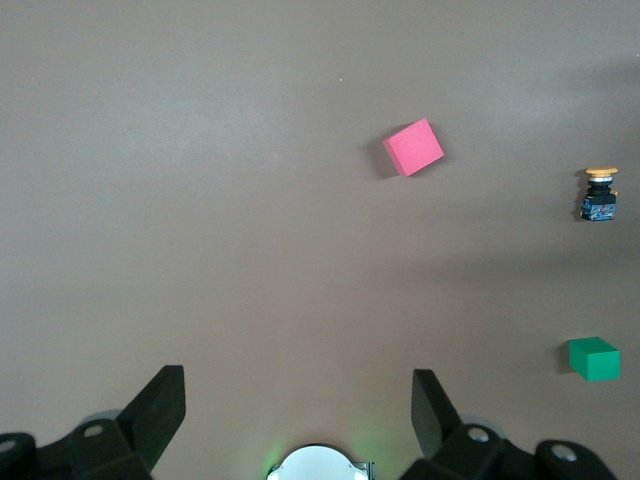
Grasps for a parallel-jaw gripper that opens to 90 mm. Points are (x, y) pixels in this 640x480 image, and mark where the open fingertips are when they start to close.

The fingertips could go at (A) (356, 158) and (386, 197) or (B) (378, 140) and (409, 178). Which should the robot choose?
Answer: B

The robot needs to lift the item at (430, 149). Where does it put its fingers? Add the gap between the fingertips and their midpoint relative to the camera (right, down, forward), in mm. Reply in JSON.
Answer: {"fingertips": [[405, 178], [415, 116]], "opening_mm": 90, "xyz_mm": [129, -142, 572]}

